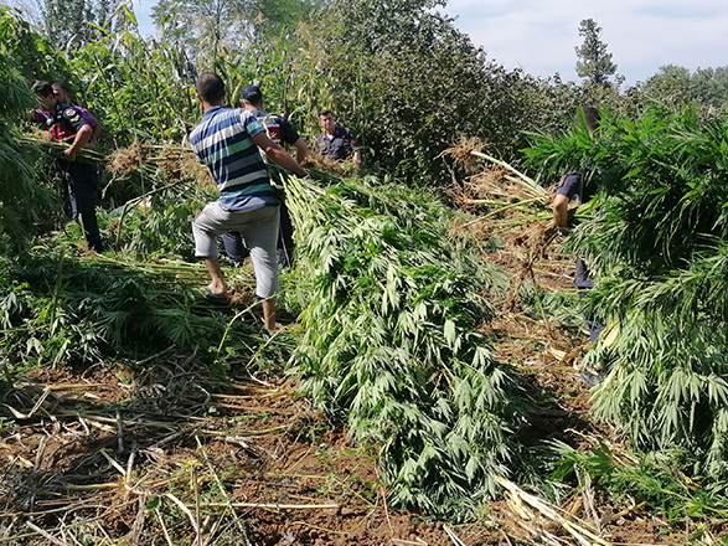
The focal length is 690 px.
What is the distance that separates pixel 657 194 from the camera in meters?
2.53

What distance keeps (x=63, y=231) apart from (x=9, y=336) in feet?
5.33

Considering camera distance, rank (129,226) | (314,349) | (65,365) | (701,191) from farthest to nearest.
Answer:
(129,226) → (65,365) → (314,349) → (701,191)

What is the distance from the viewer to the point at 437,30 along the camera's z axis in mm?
13572

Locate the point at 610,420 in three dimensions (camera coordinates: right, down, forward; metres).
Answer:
(1.23, 0.73, 3.39)

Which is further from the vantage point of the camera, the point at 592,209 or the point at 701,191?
the point at 592,209

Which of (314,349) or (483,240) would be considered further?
(483,240)

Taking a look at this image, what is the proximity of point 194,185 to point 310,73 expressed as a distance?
15.9 feet

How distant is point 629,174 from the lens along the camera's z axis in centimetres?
247

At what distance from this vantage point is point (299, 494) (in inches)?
117

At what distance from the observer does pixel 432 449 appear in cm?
284

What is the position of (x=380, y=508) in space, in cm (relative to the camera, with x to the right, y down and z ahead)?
(7, 98, 287)

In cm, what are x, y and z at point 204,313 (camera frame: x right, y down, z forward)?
(-110, 28, 479)

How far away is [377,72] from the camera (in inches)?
393

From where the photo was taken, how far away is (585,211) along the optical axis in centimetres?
316

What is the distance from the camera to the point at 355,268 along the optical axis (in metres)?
3.43

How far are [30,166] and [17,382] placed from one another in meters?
1.45

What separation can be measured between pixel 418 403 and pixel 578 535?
0.83 m

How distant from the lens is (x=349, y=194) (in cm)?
431

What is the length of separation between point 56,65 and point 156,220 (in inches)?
168

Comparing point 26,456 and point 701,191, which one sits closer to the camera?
point 701,191

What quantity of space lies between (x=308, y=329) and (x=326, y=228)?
1.81ft

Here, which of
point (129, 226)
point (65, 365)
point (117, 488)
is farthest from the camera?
point (129, 226)
